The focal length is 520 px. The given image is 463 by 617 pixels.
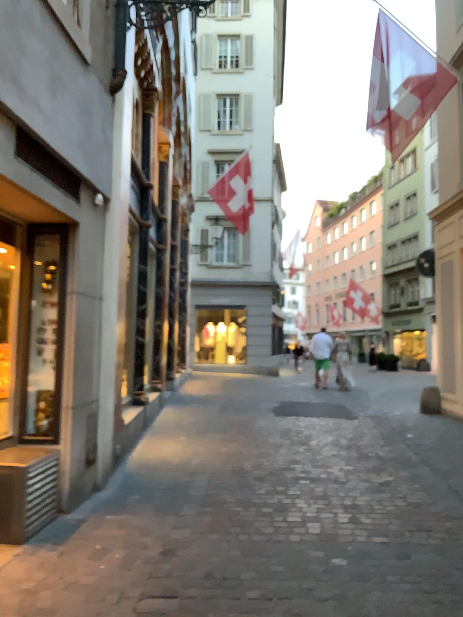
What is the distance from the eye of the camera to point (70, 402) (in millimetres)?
4062

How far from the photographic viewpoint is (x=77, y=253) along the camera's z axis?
4223 mm

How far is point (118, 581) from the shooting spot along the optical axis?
2.82 meters

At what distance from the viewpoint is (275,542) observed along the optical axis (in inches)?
131

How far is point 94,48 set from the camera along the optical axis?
13.8ft

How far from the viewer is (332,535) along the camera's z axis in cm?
345

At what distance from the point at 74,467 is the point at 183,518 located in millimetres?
960

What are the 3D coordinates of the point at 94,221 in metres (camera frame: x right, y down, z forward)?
(-1.13, -0.66, 4.32)

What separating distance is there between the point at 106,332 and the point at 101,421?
2.54ft

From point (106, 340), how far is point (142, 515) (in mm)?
1473

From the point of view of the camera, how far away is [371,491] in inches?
173

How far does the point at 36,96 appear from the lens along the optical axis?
318 cm

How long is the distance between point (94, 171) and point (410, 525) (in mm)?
3634

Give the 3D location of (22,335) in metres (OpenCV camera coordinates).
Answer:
(-1.60, 0.25, 3.99)

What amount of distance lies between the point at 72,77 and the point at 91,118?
51 cm

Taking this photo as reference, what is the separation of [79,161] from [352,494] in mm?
3447

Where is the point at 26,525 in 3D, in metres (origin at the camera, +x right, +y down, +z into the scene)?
(-1.31, 1.44, 3.34)

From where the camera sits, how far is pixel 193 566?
2.99m
